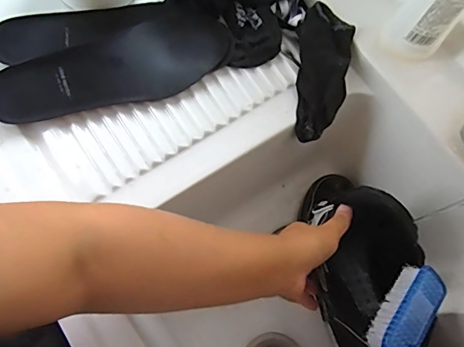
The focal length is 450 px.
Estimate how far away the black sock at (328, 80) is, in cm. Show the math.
Edge pixels: (325, 4), (306, 142)
Real size: about 16.6 cm
Size in pixels = sqrt((325 - 306)^2 + (142 - 4)^2) = 139 px
Distance = focal length * real size / size in pixels = 450 * 16.6 / 139 = 53.7 cm
